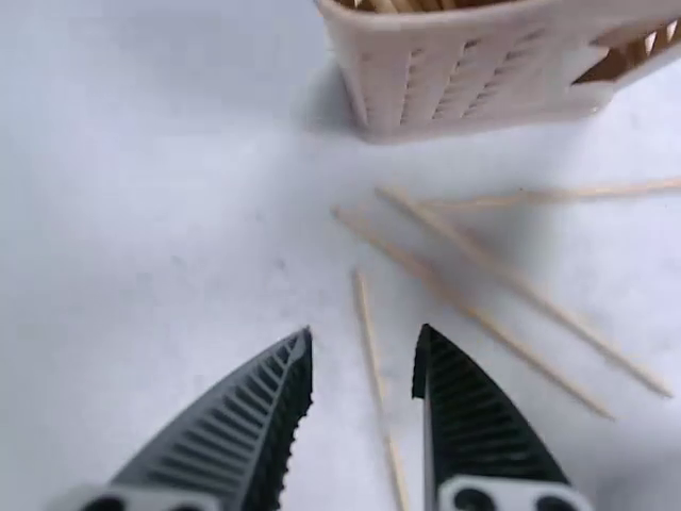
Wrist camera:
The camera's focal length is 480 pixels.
Q1. The spot at pixel (330, 355) is how far from the camera in cm?
A1. approx. 27.8 cm

Q2. Distance of the spot at pixel (146, 111) from camera < 20 cm?
A2. no

Q3. If I'm looking through this camera, how far away is the spot at pixel (332, 193) in cm?
A3. approx. 27.6 cm

Q4. how far away is the spot at pixel (144, 421) from the camera in this shot
Use cm.
A4. approx. 28.8 cm

Q5. Distance of the spot at pixel (119, 180) from the lens in cm?
A5. approx. 28.8 cm

Q6. Estimate the real-world distance between the spot at pixel (332, 193) and the spot at pixel (404, 480). Use cm.
A6. approx. 17.1 cm

